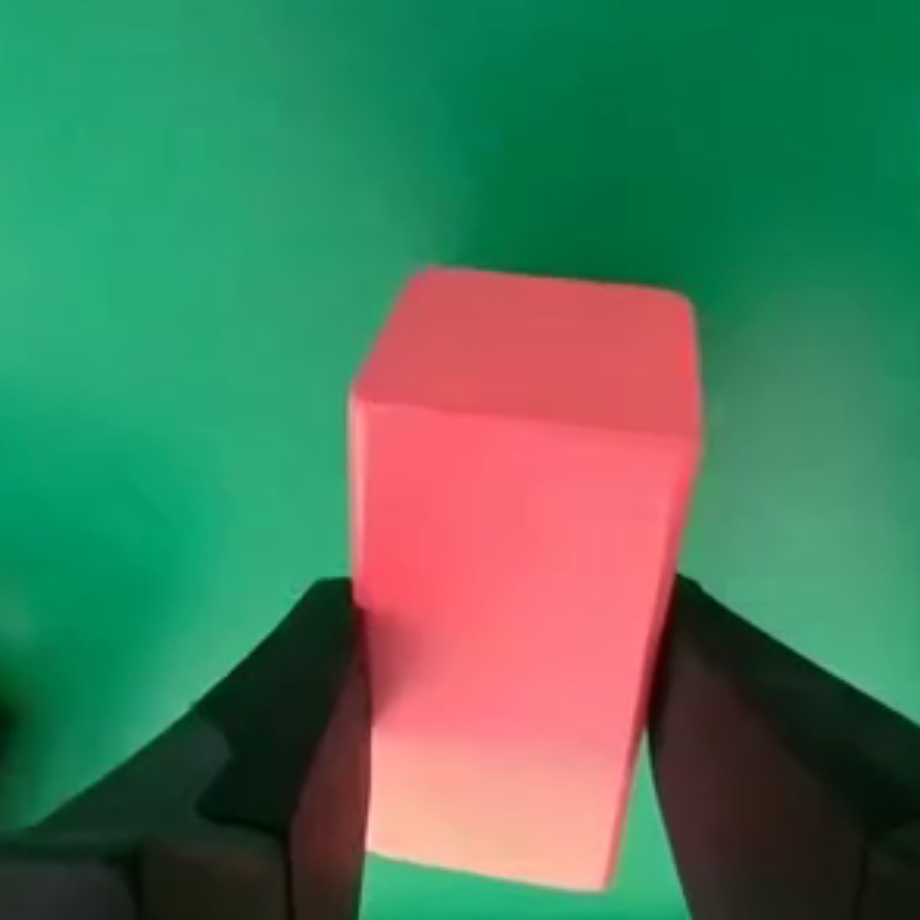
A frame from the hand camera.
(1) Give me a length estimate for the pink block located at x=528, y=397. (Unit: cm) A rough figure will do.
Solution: At full length, the pink block located at x=528, y=397 measures close to 7 cm.
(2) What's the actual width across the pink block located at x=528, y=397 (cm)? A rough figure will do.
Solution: The real-world width of the pink block located at x=528, y=397 is close to 3 cm.
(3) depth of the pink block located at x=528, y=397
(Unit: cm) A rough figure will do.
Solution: The estimated depth of the pink block located at x=528, y=397 from the camera is 9 cm.
